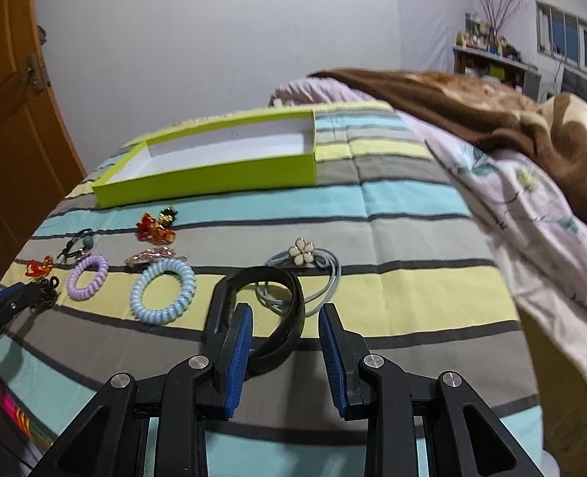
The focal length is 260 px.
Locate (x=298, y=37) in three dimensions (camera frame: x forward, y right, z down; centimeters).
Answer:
(115.2, 3.7, -111.1)

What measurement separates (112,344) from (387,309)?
0.589 ft

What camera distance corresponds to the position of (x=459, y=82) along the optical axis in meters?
0.689

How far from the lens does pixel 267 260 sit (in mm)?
183

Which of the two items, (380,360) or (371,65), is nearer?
(380,360)

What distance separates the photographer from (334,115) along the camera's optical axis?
1.312ft

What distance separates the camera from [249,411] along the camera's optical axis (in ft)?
0.351

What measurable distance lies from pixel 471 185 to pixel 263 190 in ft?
1.037

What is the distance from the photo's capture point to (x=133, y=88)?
99.1 cm

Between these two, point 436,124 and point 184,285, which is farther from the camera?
point 436,124

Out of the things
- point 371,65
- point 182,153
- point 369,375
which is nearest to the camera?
point 369,375

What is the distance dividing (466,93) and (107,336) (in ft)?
3.266

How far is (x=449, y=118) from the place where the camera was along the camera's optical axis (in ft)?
1.661

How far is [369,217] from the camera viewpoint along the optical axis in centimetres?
20.4

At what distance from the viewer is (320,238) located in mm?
193

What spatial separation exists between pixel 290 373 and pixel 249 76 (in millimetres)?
1451

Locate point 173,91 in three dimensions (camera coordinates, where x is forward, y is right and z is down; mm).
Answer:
(1098, -600, -757)

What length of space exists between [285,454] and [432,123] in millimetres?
626

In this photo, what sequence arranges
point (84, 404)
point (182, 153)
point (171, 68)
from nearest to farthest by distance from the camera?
point (84, 404) → point (182, 153) → point (171, 68)

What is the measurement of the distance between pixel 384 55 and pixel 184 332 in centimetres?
191.8

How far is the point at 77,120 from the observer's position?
36.74 inches

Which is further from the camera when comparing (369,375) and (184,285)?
(184,285)

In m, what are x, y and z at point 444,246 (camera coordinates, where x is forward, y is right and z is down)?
(0.171, 0.110, 0.005)
